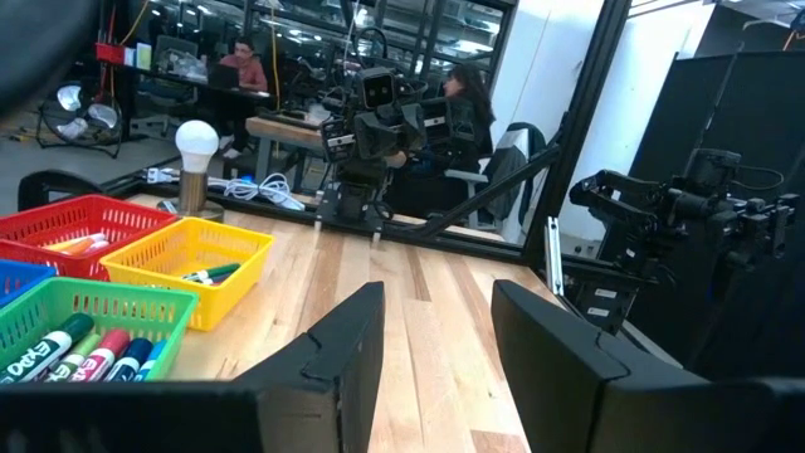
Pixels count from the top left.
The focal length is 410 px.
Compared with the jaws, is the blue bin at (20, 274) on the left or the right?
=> left
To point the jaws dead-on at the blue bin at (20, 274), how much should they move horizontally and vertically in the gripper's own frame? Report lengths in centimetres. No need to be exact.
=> left by 32 centimeters; down by 9 centimeters
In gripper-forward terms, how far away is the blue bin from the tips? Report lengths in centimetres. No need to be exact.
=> about 20 centimeters
